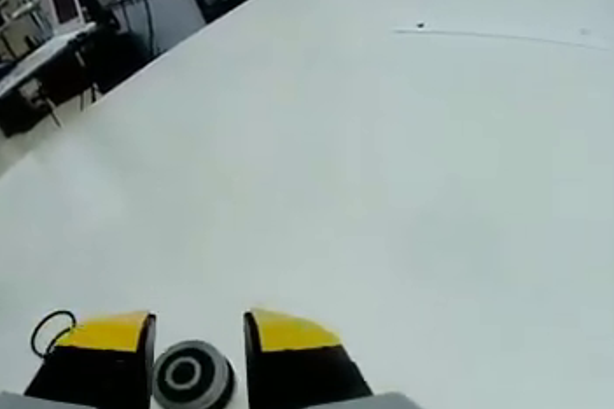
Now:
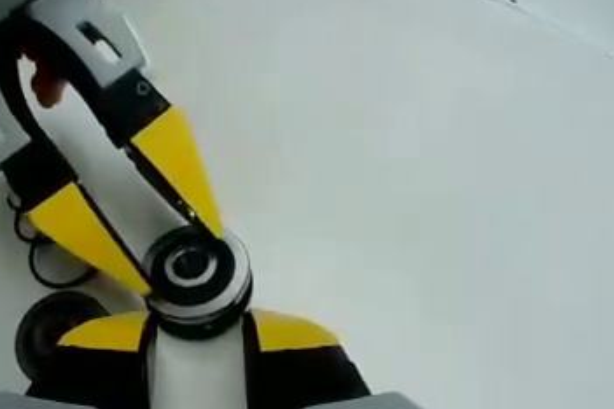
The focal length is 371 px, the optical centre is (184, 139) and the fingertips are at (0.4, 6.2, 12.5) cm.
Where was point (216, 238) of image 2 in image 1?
[199, 350]
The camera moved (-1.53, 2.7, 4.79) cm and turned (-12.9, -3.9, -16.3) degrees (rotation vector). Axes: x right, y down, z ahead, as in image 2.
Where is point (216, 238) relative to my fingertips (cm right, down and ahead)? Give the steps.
Same point in image 1: (199, 350)
Lens distortion: too large to triangulate
Depth by eye ≈ 13.1 cm
Right of the camera = (x - centre x) · depth / focal length = (216 - 184) · 13.1 / 371 = 1.1 cm
Down from the camera = (y - centre y) · depth / focal length = (238 - 139) · 13.1 / 371 = 3.5 cm
From the fingertips = (right, down, depth) - fingertips = (1.1, 3.5, 13.1) - (0.4, 6.2, 12.5) = (0.7, -2.7, 0.6) cm
Between the fingers? no
